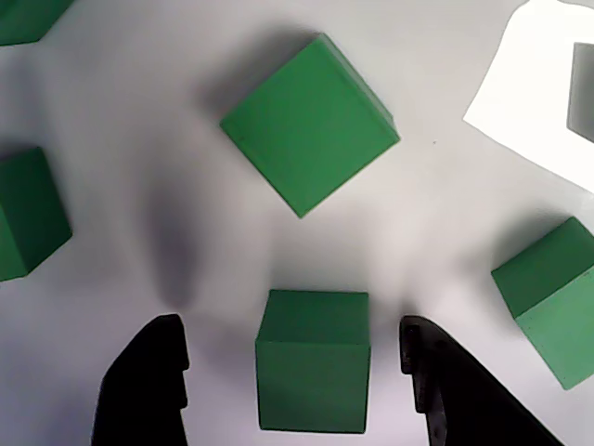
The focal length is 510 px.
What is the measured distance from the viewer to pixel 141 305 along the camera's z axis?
4.41 inches

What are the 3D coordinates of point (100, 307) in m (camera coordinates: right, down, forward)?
(-0.058, 0.022, 0.112)

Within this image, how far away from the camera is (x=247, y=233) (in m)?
0.10

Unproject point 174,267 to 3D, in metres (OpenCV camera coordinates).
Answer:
(-0.035, 0.010, 0.108)

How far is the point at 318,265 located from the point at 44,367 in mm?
89

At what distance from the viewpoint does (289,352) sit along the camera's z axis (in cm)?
9.3

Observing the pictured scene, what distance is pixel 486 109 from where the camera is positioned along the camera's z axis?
0.09 meters

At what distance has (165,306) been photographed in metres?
0.11

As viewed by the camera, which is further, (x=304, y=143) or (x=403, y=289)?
(x=403, y=289)

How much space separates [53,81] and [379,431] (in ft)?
0.39

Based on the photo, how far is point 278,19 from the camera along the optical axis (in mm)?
88

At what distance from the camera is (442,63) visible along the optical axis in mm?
90

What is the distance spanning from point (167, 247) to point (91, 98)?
3.8cm

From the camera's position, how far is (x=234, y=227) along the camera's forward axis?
0.10 meters

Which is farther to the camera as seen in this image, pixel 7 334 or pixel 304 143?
pixel 7 334

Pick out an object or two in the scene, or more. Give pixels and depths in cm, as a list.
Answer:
- neighbour ahead (308,138): 7.9 cm

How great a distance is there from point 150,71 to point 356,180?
0.156 ft
